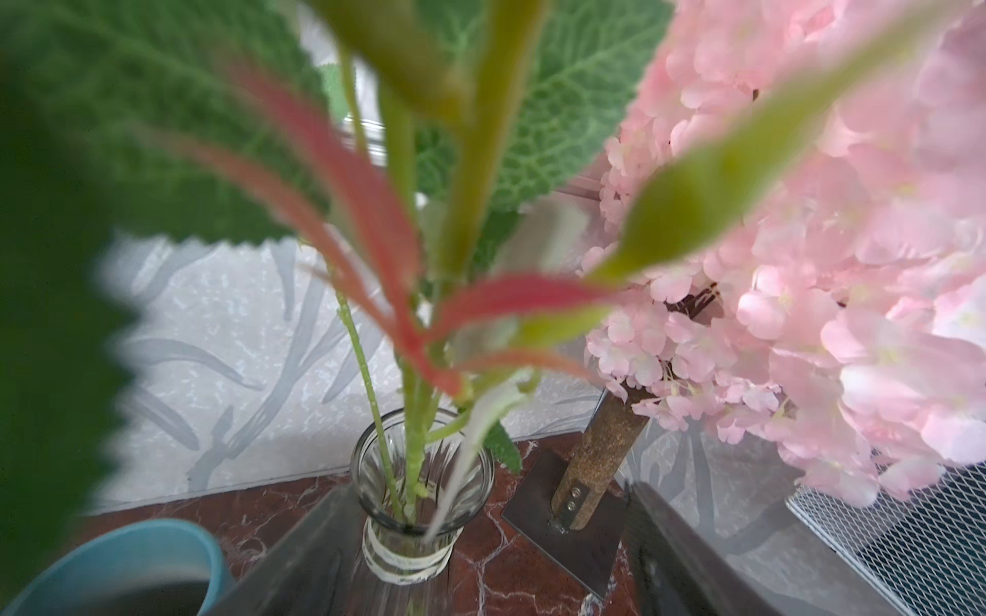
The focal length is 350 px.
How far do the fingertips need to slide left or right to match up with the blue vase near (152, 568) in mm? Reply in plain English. Just about 168 mm left.
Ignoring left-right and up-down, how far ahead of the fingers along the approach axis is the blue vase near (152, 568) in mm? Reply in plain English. Approx. 35 mm.
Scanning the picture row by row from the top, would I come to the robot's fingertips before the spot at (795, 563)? Yes.
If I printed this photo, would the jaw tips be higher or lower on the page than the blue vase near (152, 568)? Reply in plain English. In the photo, the jaw tips appear higher than the blue vase near (152, 568).
